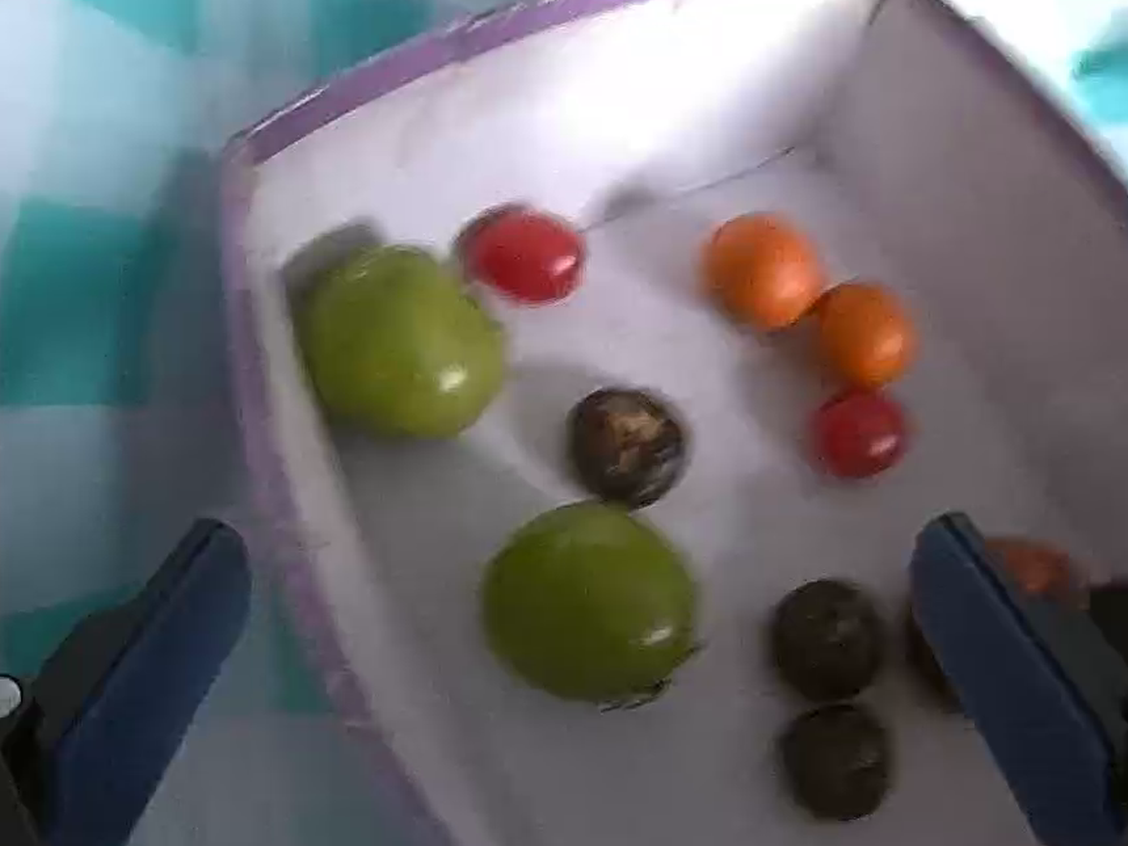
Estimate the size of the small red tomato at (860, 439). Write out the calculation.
Actual span ~ 3.3 cm
Edge pixels: (860, 390), (860, 478)
Apparent span = 478 - 390 = 88 px
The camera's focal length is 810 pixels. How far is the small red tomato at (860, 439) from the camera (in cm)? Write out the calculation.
Depth = focal length * actual span / apparent span = 810 * 3.3 / 88 = 30.4 cm
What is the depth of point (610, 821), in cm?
23.6
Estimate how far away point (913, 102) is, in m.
0.29
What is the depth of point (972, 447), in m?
0.31
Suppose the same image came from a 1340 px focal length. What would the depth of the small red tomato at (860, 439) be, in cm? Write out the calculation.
Depth = focal length * actual span / apparent span = 1340 * 3.3 / 88 = 50.2 cm
